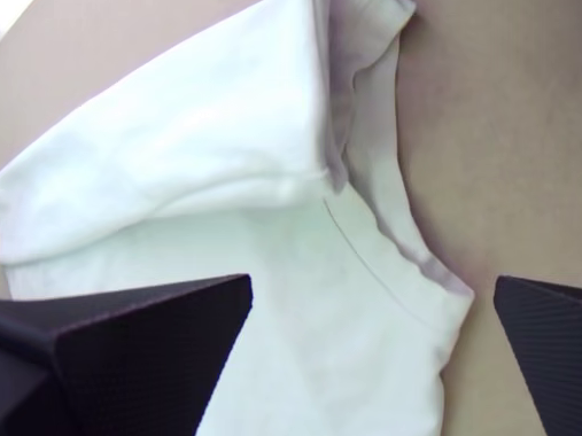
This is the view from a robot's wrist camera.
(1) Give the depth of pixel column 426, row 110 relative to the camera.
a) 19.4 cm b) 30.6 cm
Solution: a)
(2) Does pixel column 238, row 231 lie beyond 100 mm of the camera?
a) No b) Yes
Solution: b)
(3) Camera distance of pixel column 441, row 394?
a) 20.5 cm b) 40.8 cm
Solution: a)
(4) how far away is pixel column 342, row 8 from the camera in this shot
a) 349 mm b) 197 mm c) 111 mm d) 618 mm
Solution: b)
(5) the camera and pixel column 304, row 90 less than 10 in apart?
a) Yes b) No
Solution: a)
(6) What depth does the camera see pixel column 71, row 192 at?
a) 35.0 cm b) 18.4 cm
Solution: a)
